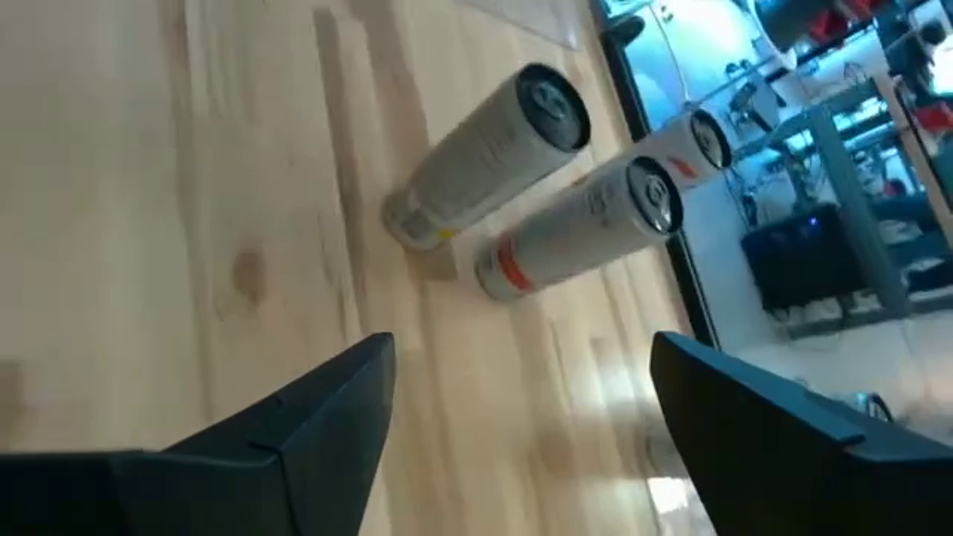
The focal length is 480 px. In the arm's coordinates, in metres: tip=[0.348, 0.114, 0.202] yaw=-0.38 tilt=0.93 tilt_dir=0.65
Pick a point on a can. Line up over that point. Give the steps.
Can: at (521, 136)
Where the gripper would land: (287, 421)
Offset right in the image ≈ 0.062 m
Offset up in the image ≈ 0.134 m
Image right, in the arm's axes = (cos(yaw), sin(yaw)) = (cos(-0.38), sin(-0.38)) = (0.929, -0.371)
Image up, in the arm's axes = (-sin(yaw), cos(yaw)) = (0.371, 0.929)
Move = offset right · image right + offset up · image up = 0.062 · (0.929, -0.371) + 0.134 · (0.371, 0.929) = (0.107, 0.101) m
Target = tip + move = (0.348, 0.114) + (0.107, 0.101) = (0.455, 0.215) m
Length of the move = √(0.107² + 0.101²) = 0.147 m
Lined up to begin with (within 0.02 m)? 0.147 ≥ 0.02, so no
